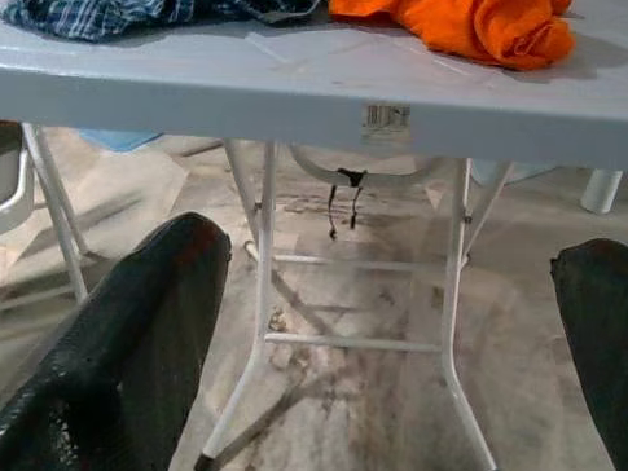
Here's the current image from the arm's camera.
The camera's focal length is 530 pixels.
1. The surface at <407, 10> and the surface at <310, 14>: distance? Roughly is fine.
The 3D distance between the surface at <407, 10> and the surface at <310, 14> comes to 4 in.
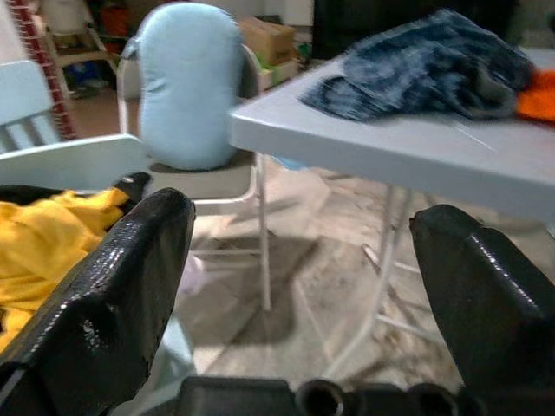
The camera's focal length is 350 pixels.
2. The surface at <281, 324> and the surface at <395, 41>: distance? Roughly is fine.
The 3D distance between the surface at <281, 324> and the surface at <395, 41> comes to 33 in.
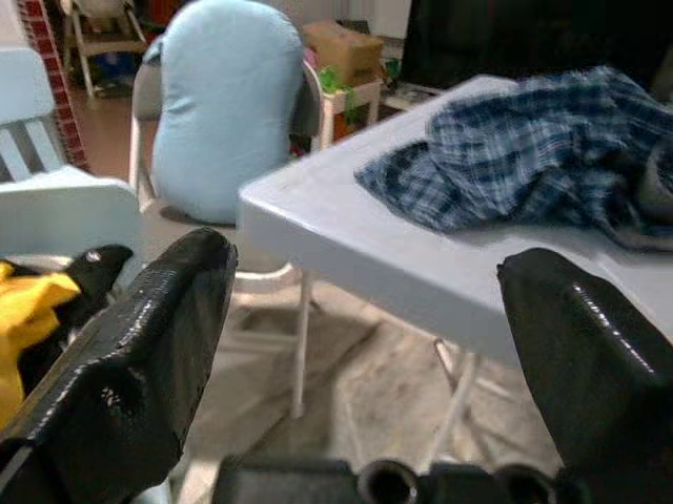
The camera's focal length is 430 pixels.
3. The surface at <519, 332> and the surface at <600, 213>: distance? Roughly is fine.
The 3D distance between the surface at <519, 332> and the surface at <600, 213> comes to 11 in.
